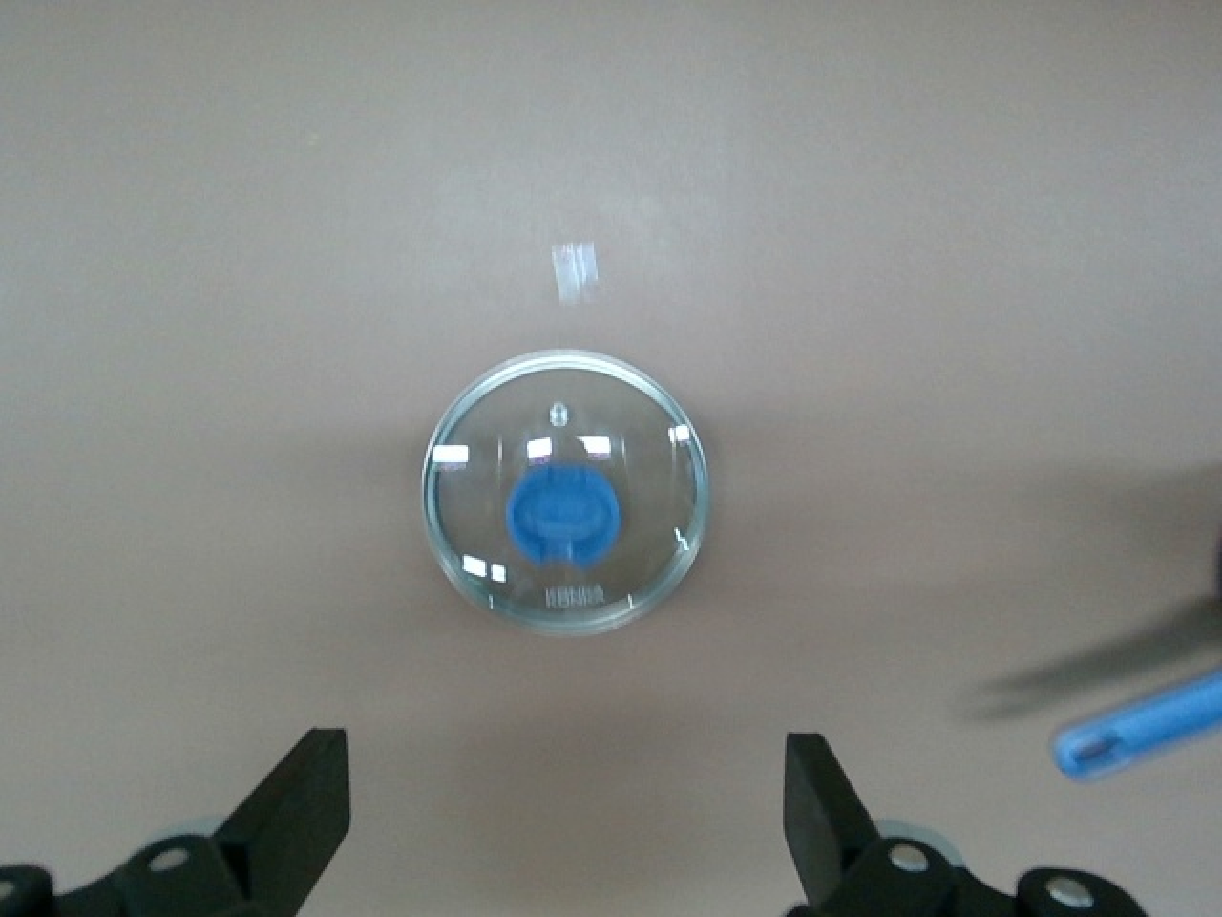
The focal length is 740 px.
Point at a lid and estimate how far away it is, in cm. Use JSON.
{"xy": [566, 476], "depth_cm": 40.2}
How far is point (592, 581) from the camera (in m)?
0.454
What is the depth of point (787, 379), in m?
0.439
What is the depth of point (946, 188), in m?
0.422
